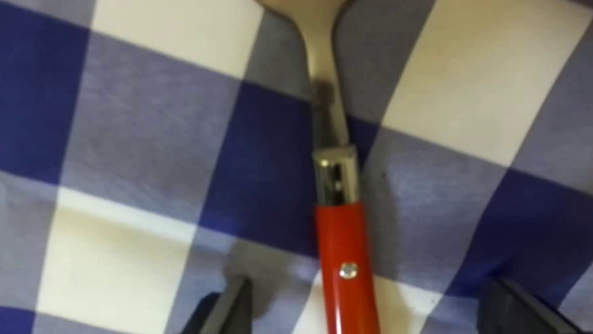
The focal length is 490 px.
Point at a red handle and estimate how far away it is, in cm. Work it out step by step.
Position in the image: (340, 226)
Edges: (326, 307), (374, 301)
Span in pixels = sqrt((374 - 326)^2 + (307 - 301)^2) = 48 px
True span: about 1.5 cm
Depth = focal length * true span / span in pixels = 490 * 1.5 / 48 = 15.3 cm
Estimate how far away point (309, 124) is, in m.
0.140
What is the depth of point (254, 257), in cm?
15.6
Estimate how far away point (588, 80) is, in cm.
13.9
